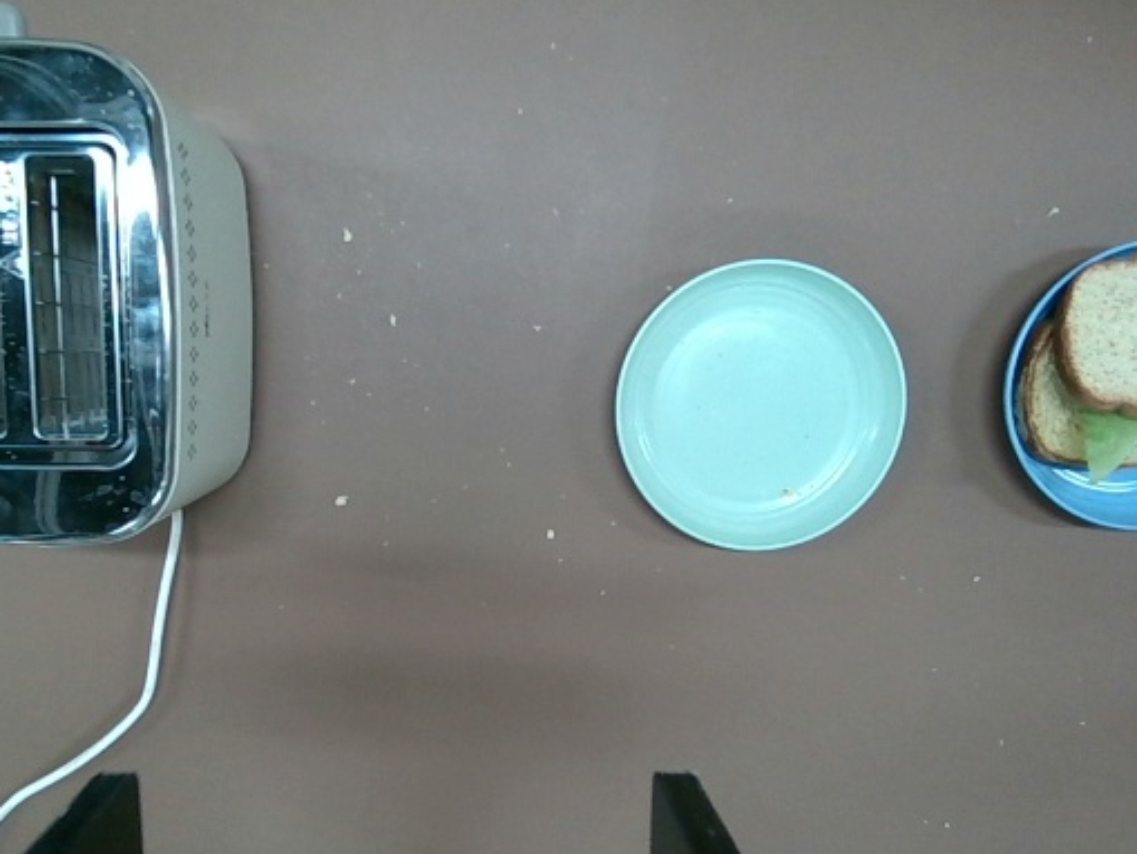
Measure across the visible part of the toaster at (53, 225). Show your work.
True size ≈ 24.3 cm
Edge pixels: (44, 40), (71, 542)
Apparent size = √((71 - 44)² + (542 - 40)²) = 503 px
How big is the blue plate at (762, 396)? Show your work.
True size ≈ 19.8 cm
Edge pixels: (761, 260), (761, 548)
Apparent size = 548 - 260 = 288 px
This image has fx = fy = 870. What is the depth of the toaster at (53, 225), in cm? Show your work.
Depth = focal length × true size / apparent size = 870 × 24.3 / 503 = 42.0 cm
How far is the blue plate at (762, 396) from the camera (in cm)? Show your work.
Depth = focal length × true size / apparent size = 870 × 19.8 / 288 = 59.8 cm
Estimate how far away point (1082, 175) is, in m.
0.58
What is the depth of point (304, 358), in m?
0.60
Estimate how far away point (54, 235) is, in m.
0.44
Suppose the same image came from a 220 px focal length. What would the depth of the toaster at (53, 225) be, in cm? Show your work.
Depth = focal length × true size / apparent size = 220 × 24.3 / 503 = 10.6 cm
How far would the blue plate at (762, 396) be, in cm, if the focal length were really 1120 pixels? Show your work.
Depth = focal length × true size / apparent size = 1120 × 19.8 / 288 = 77.0 cm
